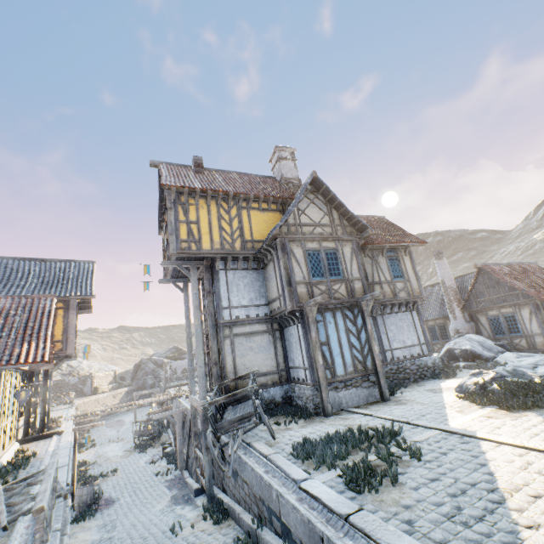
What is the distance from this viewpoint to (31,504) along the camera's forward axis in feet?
20.1

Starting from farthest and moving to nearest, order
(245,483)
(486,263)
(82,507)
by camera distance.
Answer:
(486,263) → (82,507) → (245,483)

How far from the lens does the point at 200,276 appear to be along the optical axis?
1414 cm

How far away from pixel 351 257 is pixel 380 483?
354 inches

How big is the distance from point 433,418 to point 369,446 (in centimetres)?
276

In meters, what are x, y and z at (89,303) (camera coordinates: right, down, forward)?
(-12.95, 2.20, 19.31)

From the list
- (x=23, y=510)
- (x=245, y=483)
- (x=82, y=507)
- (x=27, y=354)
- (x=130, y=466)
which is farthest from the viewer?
(x=130, y=466)

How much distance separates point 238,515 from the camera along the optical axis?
7379 mm

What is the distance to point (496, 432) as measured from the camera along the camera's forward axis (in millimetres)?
6238

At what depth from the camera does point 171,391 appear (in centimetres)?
2748

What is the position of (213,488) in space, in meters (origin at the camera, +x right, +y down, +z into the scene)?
(-2.25, 8.35, 10.50)

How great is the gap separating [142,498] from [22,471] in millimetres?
6096

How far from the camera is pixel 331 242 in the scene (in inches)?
487

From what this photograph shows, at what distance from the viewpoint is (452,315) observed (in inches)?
798

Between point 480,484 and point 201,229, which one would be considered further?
point 201,229

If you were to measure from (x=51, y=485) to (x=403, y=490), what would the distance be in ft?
18.2

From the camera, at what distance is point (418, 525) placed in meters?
3.69

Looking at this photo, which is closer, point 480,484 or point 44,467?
point 480,484

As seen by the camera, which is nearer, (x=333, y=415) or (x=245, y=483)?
(x=245, y=483)

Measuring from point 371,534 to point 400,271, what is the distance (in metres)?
13.1

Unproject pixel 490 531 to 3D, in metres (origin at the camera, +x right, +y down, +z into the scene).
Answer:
(2.73, 3.25, 3.40)

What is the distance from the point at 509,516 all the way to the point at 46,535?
250 inches

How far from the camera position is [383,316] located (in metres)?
14.2
